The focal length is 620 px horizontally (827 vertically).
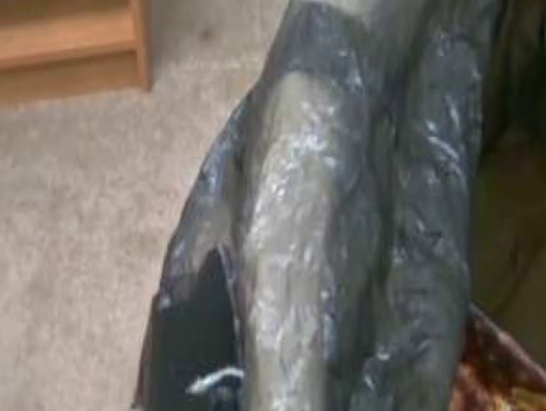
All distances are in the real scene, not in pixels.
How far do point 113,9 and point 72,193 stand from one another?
0.892 ft

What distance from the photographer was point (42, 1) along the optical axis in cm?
99.0

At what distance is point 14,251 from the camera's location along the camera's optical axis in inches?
29.22

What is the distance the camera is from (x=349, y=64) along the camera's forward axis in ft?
0.413

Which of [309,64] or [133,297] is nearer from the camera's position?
[309,64]

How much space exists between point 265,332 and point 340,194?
0.023 metres

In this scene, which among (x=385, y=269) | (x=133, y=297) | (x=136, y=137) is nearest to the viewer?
(x=385, y=269)

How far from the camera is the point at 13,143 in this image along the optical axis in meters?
0.871

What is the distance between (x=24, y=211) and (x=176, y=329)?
0.717m

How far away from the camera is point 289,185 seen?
11.2 centimetres

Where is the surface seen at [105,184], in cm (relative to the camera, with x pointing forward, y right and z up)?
(81.7, -22.4, 2.2)

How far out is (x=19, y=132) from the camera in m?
0.887

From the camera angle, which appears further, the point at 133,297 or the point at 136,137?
the point at 136,137

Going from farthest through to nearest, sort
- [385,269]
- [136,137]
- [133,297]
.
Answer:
[136,137]
[133,297]
[385,269]

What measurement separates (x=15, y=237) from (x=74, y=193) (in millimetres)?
91

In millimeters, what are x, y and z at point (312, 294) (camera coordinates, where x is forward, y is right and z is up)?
(105, 6, -11)

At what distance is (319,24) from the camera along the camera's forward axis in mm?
130

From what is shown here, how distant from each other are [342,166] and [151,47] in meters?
0.950

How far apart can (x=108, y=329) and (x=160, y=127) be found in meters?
0.294

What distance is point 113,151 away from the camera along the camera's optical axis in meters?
0.858

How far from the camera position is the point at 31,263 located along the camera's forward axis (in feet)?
2.395

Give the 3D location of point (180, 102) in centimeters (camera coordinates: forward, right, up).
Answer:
(92.8, -13.9, 11.4)
